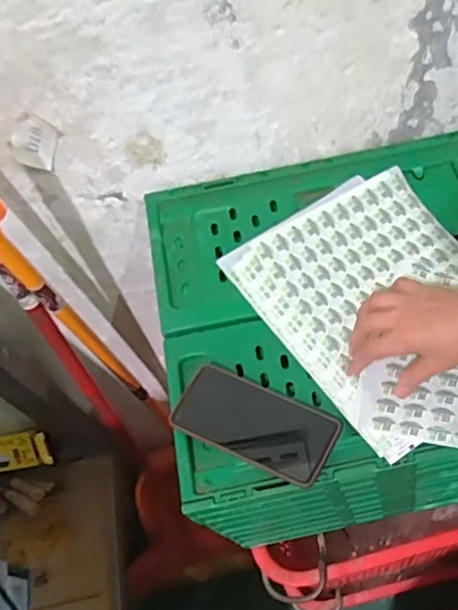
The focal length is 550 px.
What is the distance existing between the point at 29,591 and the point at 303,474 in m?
0.76

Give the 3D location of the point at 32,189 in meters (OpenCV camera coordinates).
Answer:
(-0.211, -0.114, 0.757)

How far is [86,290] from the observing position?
88.1 centimetres

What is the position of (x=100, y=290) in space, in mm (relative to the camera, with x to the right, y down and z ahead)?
(-173, -5, 884)

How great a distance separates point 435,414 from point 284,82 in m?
0.39

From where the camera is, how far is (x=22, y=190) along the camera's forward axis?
29.75 inches

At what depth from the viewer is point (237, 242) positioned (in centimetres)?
68.7

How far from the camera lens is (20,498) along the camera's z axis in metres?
1.06

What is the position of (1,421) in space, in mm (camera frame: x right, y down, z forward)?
(-422, 241, 1150)

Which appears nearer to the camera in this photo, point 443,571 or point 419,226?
point 419,226

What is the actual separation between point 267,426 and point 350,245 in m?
0.23

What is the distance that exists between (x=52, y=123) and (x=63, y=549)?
717 millimetres

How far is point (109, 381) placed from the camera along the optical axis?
1.00 meters

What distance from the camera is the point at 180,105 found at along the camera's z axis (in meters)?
0.69

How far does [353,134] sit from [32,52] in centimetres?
33.4

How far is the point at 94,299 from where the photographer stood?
35.21 inches

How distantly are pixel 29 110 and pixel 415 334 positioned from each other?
1.503 feet

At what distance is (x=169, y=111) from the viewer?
2.266 feet

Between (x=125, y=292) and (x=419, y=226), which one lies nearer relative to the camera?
(x=419, y=226)

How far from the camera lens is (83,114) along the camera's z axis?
690mm
